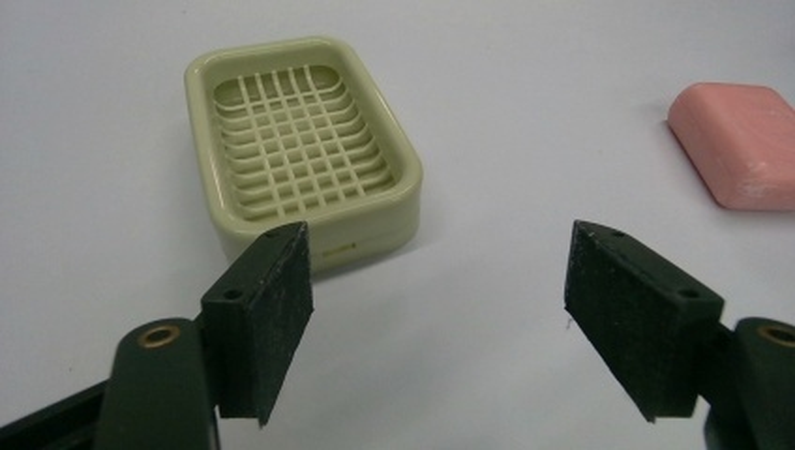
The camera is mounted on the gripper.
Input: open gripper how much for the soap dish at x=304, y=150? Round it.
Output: around 8 cm
